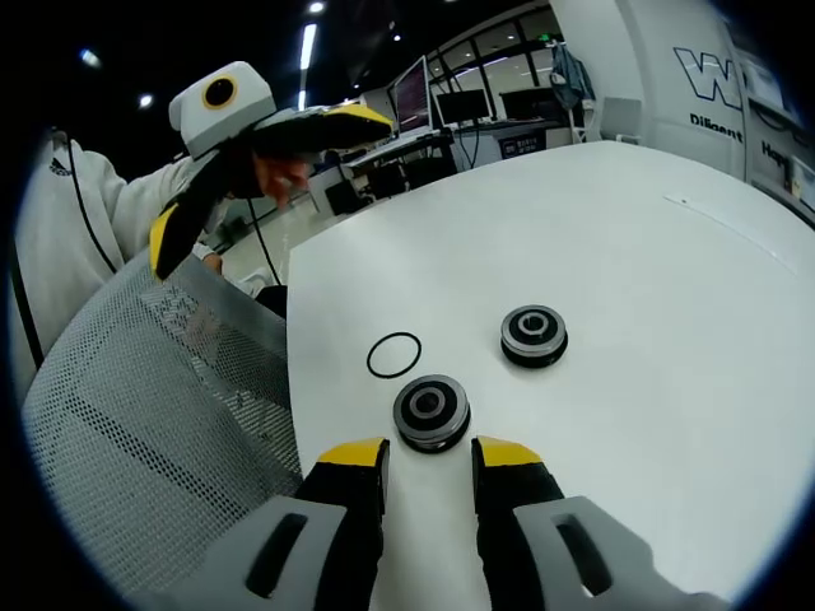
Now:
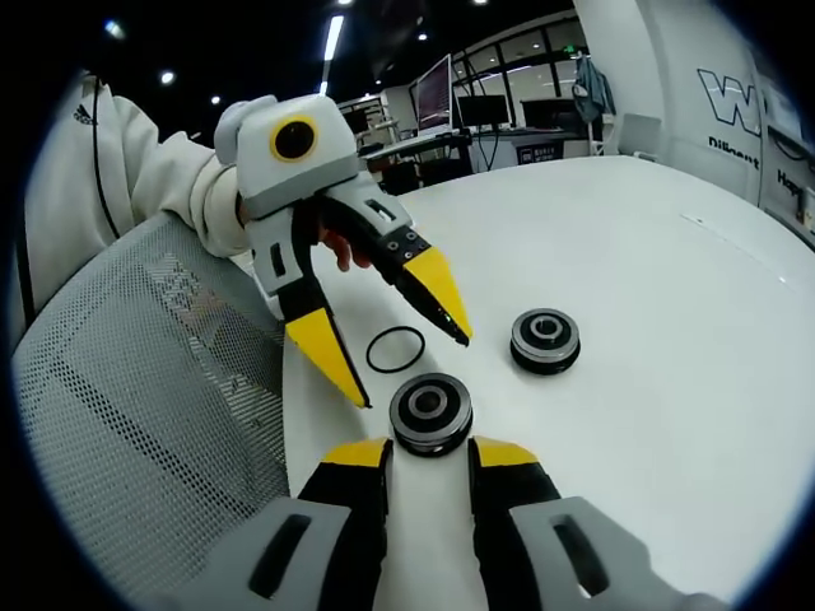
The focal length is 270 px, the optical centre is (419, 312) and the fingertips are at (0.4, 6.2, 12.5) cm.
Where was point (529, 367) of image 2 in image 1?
[519, 361]
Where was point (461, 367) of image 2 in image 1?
[455, 366]
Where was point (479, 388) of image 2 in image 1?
[473, 385]
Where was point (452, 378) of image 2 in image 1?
[449, 379]
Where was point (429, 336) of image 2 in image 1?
[424, 340]
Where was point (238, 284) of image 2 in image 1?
[237, 302]
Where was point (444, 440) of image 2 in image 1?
[444, 437]
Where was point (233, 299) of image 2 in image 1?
[233, 318]
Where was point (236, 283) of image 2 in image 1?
[234, 301]
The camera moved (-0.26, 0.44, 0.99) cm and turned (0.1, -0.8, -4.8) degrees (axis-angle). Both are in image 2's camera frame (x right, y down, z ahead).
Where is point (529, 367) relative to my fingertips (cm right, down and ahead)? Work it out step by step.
Same point in image 1: (519, 361)
Lens distortion: too large to triangulate
Depth ≈ 14.2 cm
Right of the camera ≈ 6.2 cm
Down from the camera ≈ 3.1 cm
Offset = (right, down, depth) − fingertips = (6.2, 3.1, 14.2) − (0.4, 6.2, 12.5) = (5.8, -3.1, 1.7) cm
If I closed now, would that point be between the fingertips? no
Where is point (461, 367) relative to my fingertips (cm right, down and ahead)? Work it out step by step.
Same point in image 1: (455, 366)
Lens distortion: small
With the camera's turn undone = (455, 366) rotated by (-0.1, 0.8, 4.8) degrees = (454, 370)
Disparity in x = 454 − 461 = -7 px, too small to triangulate
Depth ≈ 16.3 cm
Right of the camera = (x − centre x) × depth ÷ focal length = (461 − 419) × 16.3 ÷ 270 = 2.5 cm
Down from the camera = (y − centre y) × depth ÷ focal length = (367 − 312) × 16.3 ÷ 270 = 3.3 cm
Offset = (right, down, depth) − fingertips = (2.5, 3.3, 16.3) − (0.4, 6.2, 12.5) = (2.1, -2.9, 3.8) cm
If I closed now, would that point be between the fingertips? no
